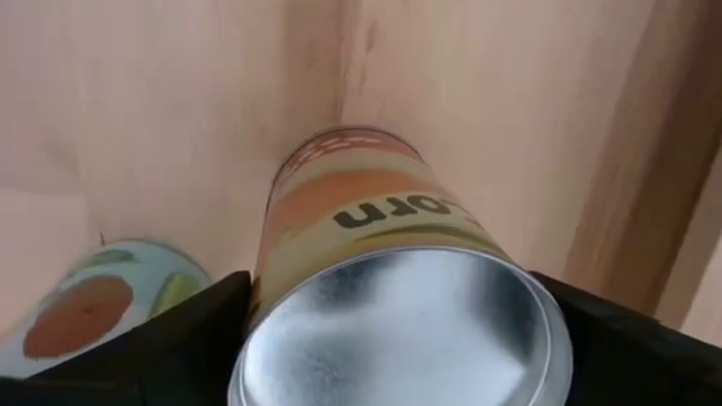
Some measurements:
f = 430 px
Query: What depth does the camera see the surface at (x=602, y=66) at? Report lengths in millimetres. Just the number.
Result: 165
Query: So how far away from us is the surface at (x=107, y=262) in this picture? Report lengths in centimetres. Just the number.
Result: 15.4
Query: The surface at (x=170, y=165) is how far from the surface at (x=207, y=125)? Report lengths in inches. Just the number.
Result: 0.8
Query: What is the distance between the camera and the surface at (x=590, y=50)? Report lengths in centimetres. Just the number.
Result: 16.2
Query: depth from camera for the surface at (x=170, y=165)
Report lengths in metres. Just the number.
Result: 0.158
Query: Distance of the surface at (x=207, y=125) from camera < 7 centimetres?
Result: Nope
